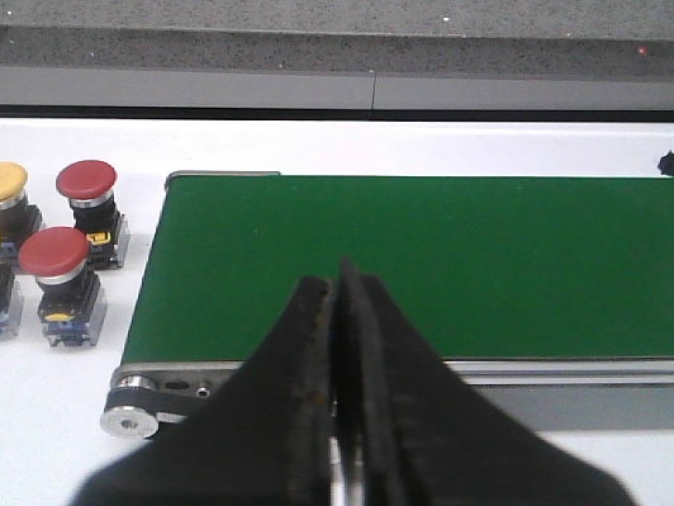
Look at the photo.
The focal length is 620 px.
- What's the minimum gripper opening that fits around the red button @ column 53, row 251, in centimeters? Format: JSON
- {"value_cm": 3.7}
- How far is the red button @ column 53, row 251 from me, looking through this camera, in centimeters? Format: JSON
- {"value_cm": 36.5}
